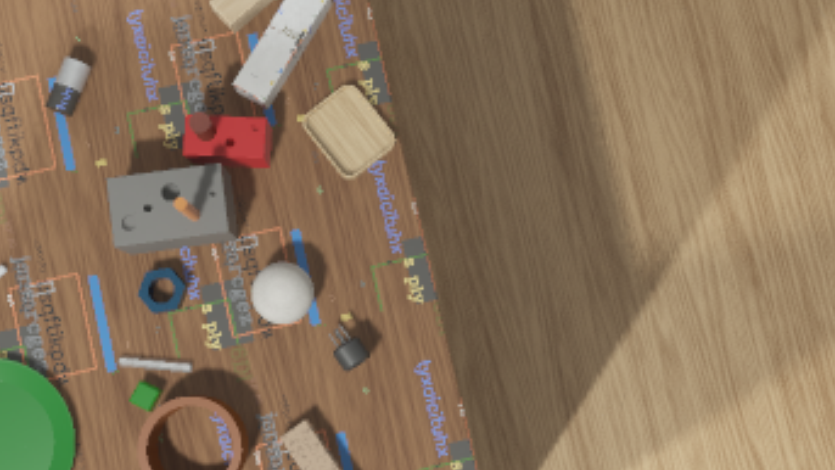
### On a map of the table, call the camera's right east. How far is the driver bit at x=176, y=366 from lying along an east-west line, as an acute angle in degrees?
6

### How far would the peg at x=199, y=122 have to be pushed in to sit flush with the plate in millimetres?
37

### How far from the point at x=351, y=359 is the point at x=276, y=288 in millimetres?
93

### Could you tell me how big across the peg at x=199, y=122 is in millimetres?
19

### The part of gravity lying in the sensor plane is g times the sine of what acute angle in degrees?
7

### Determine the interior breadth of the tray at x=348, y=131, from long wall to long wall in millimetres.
58

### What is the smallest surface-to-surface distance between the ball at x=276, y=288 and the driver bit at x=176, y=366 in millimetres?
81

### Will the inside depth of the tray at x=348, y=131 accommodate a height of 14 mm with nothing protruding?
No

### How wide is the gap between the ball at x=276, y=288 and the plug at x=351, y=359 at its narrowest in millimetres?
27

